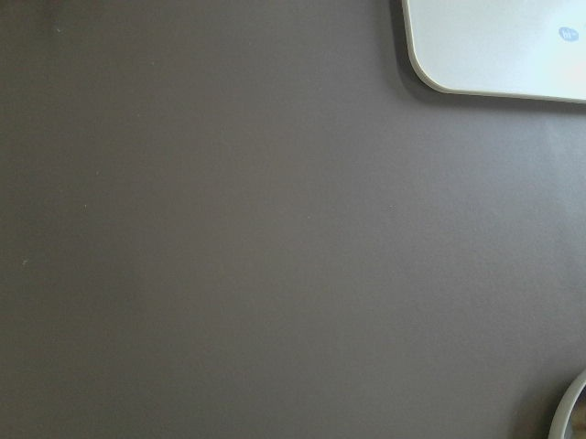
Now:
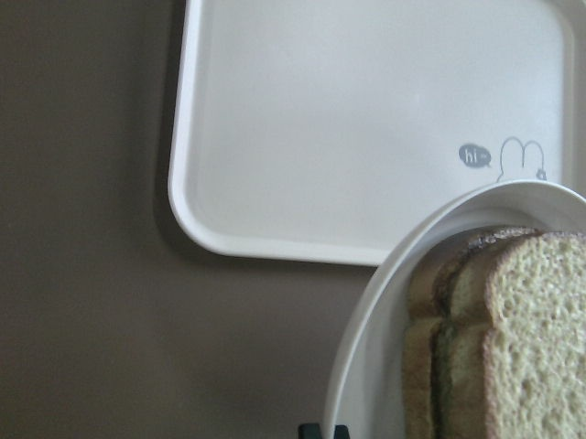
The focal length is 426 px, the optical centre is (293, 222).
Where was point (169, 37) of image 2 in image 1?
[399, 18]
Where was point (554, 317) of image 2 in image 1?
out of view
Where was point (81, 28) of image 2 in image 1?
[357, 17]
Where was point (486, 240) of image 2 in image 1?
out of view
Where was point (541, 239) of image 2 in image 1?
out of view
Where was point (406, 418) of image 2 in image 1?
out of view
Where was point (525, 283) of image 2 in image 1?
out of view
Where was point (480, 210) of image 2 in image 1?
out of view
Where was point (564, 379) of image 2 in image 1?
out of view
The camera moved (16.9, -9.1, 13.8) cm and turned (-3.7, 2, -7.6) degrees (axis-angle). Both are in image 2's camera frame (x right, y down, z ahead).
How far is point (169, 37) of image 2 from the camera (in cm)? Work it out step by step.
Match in image 1: (399, 18)
Lens distortion: small
Corrected for the turn = (399, 18) rotated by (3.7, -2, 7.6) degrees = (415, 1)
Disparity in x = 415 - 169 = 246 px
Pixels from centre = 415 - 293 = 122 px
Depth = (focal length * move right - pixels from centre * move ahead) / disparity = (426 * 16.9 - 122 * 13.8) / 246 = (7199.4 - 1683.6) / 246 = 5515.8 / 246 = 22.4 cm
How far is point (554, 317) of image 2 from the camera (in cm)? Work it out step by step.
Match in image 1: out of view, so can't triangulate
Depth by eye ~ 15.8 cm
